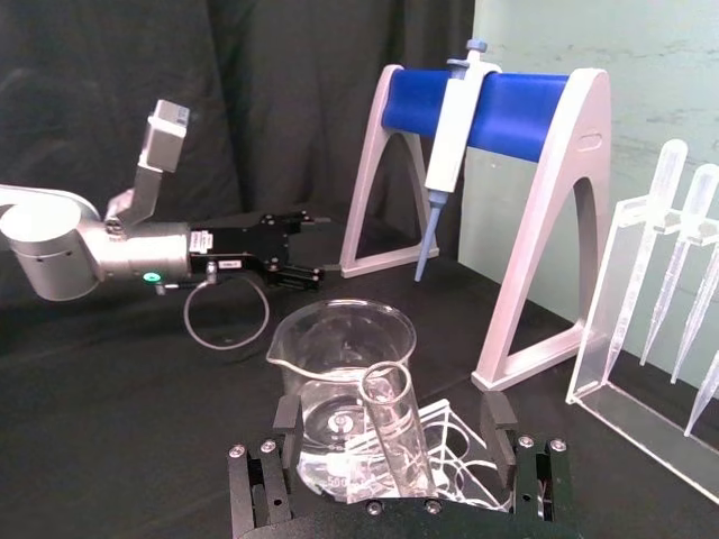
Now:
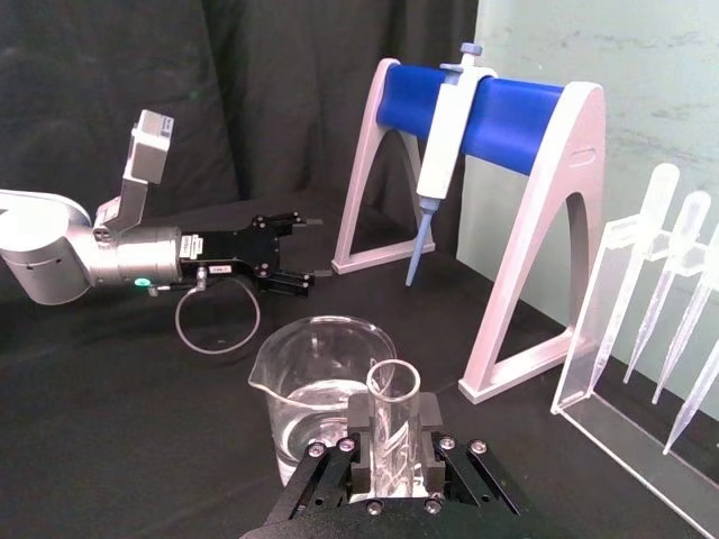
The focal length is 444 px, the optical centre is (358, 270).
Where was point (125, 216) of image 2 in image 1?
[138, 206]
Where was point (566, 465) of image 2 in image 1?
[586, 451]
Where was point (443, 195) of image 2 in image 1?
[451, 189]
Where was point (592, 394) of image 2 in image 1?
[607, 384]
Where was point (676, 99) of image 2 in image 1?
[670, 104]
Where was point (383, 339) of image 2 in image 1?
[402, 321]
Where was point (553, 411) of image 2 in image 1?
[568, 401]
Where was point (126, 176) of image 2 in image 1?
[141, 165]
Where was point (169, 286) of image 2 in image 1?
[177, 284]
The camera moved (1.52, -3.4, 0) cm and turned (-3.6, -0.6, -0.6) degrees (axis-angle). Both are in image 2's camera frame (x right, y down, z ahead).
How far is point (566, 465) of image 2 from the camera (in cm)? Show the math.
In image 1: (586, 451)
Lens distortion: small
Without the rotation = (586, 451) rotated by (3.6, 0.6, 0.6) degrees = (585, 422)
Disparity in y = 422 - 465 = -43 px
Pixels from centre = 422 - 270 = 152 px
Depth = (focal length * move down - pixels from centre * move ahead) / disparity = (444 * (-3.4) - 152 * 0) / (-43) = (-1509.6 - 0) / (-43) = -1509.6 / (-43) = 35.1 cm
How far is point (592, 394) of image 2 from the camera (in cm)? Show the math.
In image 1: (607, 384)
Lens distortion: small
Without the rotation = (607, 384) rotated by (3.6, 0.6, 0.6) degrees = (608, 358)
Disparity in y = 358 - 394 = -36 px
Pixels from centre = 358 - 270 = 88 px
Depth = (focal length * move down - pixels from centre * move ahead) / disparity = (444 * (-3.4) - 88 * 0) / (-36) = (-1509.6 - 0) / (-36) = -1509.6 / (-36) = 41.9 cm
